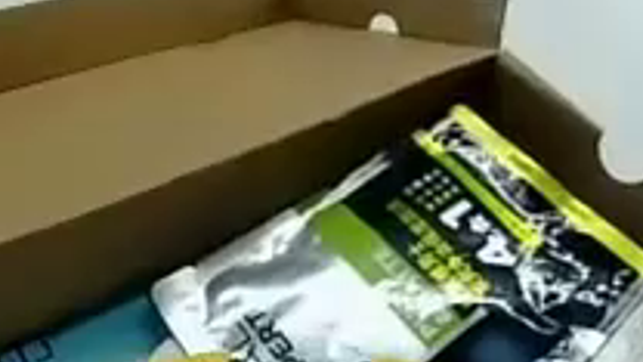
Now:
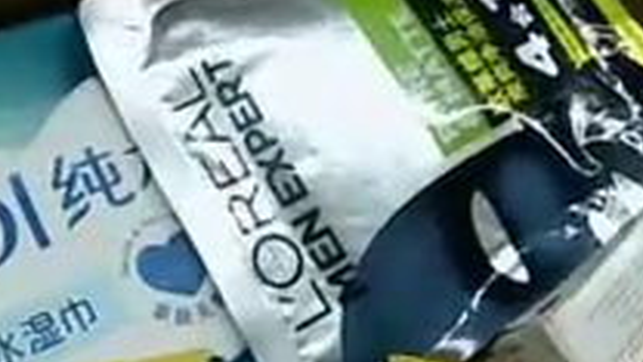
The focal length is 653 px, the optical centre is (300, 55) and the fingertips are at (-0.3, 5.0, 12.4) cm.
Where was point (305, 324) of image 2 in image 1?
out of view
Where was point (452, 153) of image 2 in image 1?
[434, 344]
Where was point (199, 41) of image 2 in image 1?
[240, 301]
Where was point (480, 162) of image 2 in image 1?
[458, 345]
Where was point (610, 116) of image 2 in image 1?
[563, 282]
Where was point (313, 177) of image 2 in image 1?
out of view
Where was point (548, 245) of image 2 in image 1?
out of view
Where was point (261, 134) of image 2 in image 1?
[293, 359]
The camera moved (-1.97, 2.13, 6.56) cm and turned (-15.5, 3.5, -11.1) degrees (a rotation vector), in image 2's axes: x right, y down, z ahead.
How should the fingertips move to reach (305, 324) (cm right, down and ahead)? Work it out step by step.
In image 1: out of view, so can't triangulate
Estimated depth ~ 13.0 cm
Right of the camera ~ 0.1 cm
Down from the camera ~ 5.7 cm
From the fingertips = (right, down, depth) - fingertips = (0.1, 5.7, 13.0) - (-0.3, 5.0, 12.4) = (0.4, 0.7, 0.6) cm
Is that point where the fingertips would close? maybe
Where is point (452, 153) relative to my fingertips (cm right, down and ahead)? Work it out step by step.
In image 1: (434, 344)
Lens distortion: large, but it mostly cancels out here
With the camera's turn undone = (434, 344) rotated by (15.5, -3.5, 11.1) degrees = (347, 165)
Parallax in x = 347 - 452 = -105 px
Pixels from centre = 347 - 300 = 47 px
Depth = (focal length * move right - pixels from centre * move ahead) / parallax = (653 * (-1.97) - 47 * 6.56) / (-105) = (-1286.41 - 308.32) / (-105) = -1594.73 / (-105) = 15.2 cm
Right of the camera = (x - centre x) * depth / focal length = (452 - 300) * 15.2 / 653 = 3.5 cm
Down from the camera = (y - centre y) * depth / focal length = (153 - 55) * 15.2 / 653 = 2.3 cm
From the fingertips = (right, down, depth) - fingertips = (3.5, 2.3, 15.2) - (-0.3, 5.0, 12.4) = (3.8, -2.7, 2.8) cm
Is that point where the fingertips would close? no
